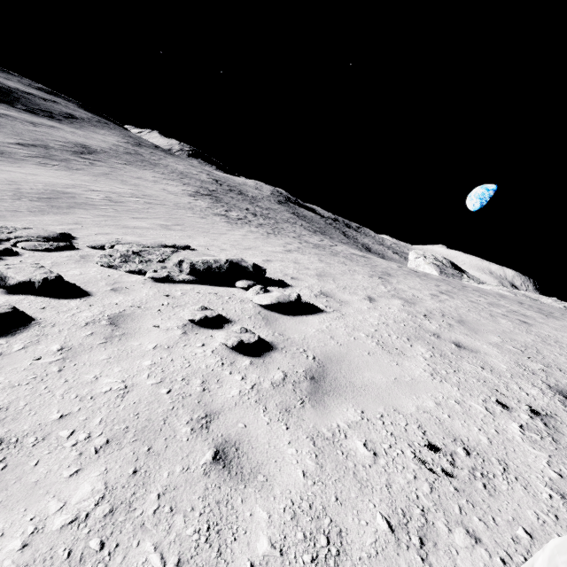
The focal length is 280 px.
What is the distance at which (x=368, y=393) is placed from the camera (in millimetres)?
3039

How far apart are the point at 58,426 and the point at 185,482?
1.15 metres

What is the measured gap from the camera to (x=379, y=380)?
3.32m

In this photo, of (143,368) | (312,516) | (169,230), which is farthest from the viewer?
(169,230)

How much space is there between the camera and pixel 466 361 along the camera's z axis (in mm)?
4098

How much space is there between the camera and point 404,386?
326cm

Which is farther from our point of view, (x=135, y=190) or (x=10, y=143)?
(x=10, y=143)

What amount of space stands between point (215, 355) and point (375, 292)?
5211 millimetres

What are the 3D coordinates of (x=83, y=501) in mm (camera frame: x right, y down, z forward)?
(-1181, 1291, 1676)

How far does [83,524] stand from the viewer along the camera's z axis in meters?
1.56

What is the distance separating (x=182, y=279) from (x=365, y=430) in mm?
4730

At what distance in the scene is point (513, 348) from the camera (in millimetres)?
4859

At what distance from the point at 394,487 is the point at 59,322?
4.20 metres

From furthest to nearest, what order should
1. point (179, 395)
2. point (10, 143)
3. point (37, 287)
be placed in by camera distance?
1. point (10, 143)
2. point (37, 287)
3. point (179, 395)

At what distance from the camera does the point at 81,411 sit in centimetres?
233

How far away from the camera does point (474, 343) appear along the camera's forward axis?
483 cm

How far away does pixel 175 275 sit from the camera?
6.06 metres

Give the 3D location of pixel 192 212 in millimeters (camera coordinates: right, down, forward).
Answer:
(-7723, -6065, 24109)

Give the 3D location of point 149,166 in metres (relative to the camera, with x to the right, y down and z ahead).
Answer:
(-24.47, -21.24, 51.69)

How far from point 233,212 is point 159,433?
3448cm

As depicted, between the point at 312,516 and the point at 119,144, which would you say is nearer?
the point at 312,516

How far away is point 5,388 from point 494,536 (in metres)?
3.90

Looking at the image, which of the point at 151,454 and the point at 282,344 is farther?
the point at 282,344
